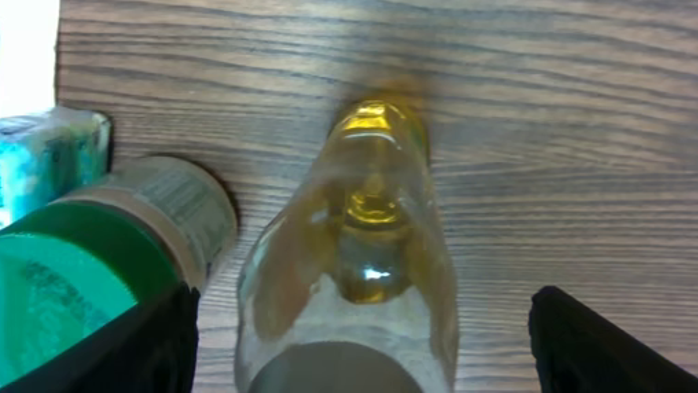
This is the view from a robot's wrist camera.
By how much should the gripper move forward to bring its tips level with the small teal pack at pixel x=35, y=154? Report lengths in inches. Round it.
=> Approximately 3 inches.
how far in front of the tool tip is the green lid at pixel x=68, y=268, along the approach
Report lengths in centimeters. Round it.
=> Approximately 3 centimeters.
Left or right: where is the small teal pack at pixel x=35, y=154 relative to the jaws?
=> Left.
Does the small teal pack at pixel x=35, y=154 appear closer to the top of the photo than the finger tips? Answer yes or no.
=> Yes.
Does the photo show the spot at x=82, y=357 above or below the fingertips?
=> Below.
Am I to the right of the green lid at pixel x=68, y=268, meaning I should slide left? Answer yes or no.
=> Yes.
